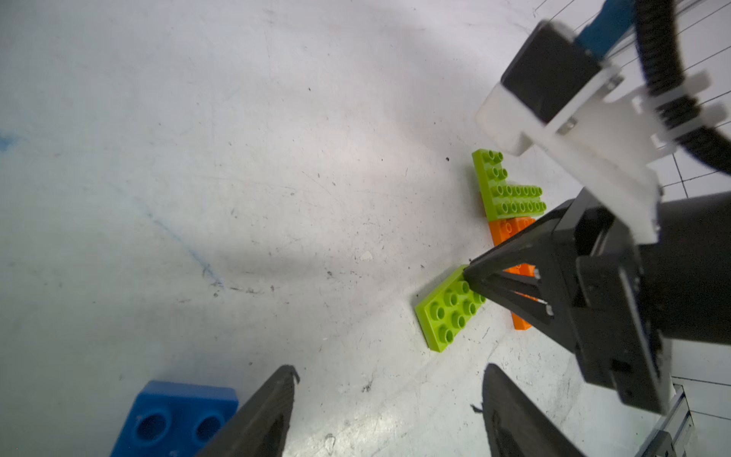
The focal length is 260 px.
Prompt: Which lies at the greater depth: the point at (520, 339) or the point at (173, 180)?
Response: The point at (520, 339).

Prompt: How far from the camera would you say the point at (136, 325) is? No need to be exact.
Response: 98mm.

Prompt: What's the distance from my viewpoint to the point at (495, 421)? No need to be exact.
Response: 82mm.

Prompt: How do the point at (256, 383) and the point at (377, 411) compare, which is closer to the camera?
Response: The point at (256, 383).

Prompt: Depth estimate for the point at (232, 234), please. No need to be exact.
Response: 123mm.

